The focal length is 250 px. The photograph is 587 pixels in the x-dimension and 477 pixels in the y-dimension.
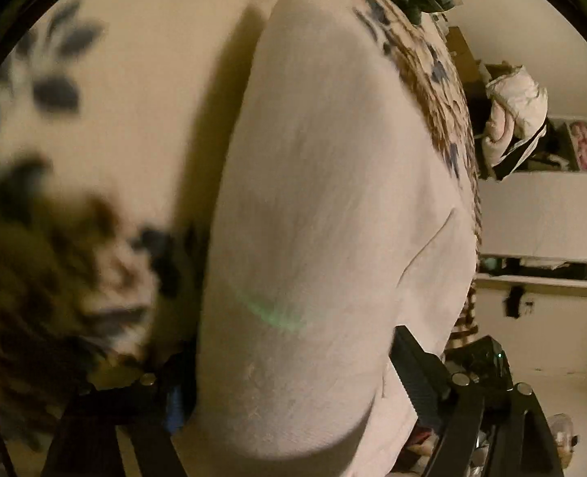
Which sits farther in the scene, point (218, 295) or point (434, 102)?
point (434, 102)

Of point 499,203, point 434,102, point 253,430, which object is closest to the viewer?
point 253,430

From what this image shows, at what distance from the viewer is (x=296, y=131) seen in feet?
0.238

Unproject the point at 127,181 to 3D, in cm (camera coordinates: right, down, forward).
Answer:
(-5.2, -1.9, 6.5)

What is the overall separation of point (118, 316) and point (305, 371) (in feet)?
0.217

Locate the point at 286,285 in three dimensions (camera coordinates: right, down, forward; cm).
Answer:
(-0.2, 1.3, 6.9)

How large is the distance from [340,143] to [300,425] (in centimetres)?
9.3

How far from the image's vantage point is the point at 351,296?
0.074 metres

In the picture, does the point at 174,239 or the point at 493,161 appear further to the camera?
the point at 493,161

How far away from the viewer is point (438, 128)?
0.741 feet

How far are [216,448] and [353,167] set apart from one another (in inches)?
4.38

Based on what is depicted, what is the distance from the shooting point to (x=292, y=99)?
73 millimetres

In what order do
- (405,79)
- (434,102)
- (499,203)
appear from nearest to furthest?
(405,79), (434,102), (499,203)

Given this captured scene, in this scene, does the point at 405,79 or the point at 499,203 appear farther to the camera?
the point at 499,203

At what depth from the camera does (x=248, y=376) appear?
0.219ft

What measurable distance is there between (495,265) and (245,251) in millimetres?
2577

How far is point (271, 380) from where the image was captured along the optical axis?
6.6cm

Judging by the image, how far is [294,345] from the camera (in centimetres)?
6.8

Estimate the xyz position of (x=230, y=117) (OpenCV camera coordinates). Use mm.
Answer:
(-25, -49, 90)

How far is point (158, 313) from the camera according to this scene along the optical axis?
7.8 cm

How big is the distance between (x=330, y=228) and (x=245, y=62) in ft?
0.272

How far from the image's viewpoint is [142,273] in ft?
0.241

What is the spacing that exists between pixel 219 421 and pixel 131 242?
2.65 inches
